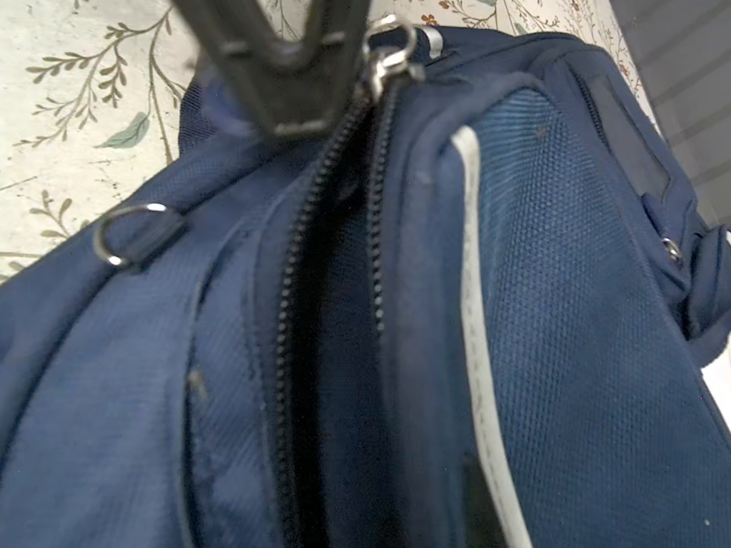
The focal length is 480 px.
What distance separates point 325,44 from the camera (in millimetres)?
79

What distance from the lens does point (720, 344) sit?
8.04 inches

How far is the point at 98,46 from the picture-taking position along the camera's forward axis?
247mm

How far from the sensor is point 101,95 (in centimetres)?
24.2

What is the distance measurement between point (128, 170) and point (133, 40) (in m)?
0.07

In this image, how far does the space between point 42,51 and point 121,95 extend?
34 mm

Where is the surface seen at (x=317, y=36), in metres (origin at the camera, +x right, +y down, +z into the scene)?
(-0.008, -0.037, 0.078)

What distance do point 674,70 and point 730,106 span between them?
0.09 meters

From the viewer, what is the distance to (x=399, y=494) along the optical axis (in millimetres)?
84

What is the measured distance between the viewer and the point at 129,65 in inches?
9.92

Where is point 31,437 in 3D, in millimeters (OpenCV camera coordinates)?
(-67, 30, 118)

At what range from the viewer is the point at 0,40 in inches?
9.02

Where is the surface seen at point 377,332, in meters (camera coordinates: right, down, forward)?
(0.003, 0.010, 0.093)

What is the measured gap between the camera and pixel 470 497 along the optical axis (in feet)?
0.27

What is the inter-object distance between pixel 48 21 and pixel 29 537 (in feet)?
0.72

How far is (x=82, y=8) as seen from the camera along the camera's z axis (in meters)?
0.25
